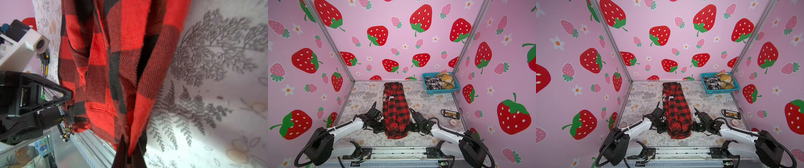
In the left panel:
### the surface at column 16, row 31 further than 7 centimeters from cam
yes

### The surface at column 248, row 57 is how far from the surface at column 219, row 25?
approx. 2.9 centimeters

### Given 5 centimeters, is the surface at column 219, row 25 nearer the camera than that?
no

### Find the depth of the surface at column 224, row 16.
approx. 8.1 centimeters

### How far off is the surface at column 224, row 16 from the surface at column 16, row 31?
approx. 25.6 centimeters

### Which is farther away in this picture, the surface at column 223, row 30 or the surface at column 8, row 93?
the surface at column 8, row 93

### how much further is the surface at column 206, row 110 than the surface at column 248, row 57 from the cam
approx. 2.3 centimeters

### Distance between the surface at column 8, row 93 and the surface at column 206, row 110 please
approx. 25.1 centimeters

